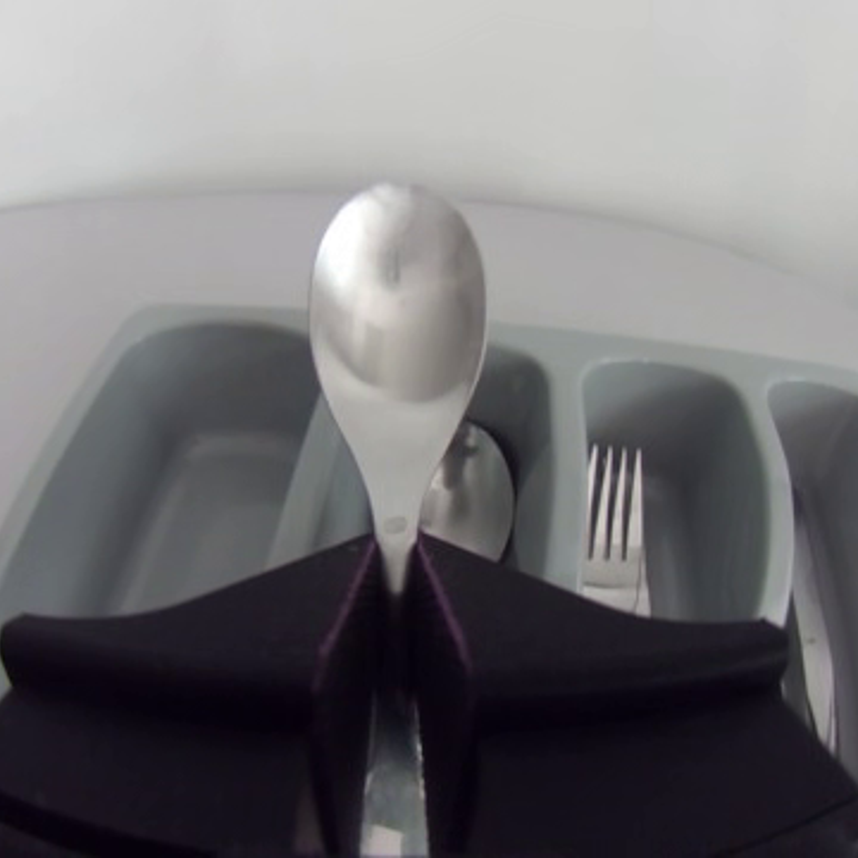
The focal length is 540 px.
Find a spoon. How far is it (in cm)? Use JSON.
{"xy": [401, 296], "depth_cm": 10.5}
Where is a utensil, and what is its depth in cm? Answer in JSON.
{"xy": [468, 499], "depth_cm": 16.8}
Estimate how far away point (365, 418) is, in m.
0.104
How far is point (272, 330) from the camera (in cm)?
17.0
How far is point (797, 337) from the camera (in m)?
0.258
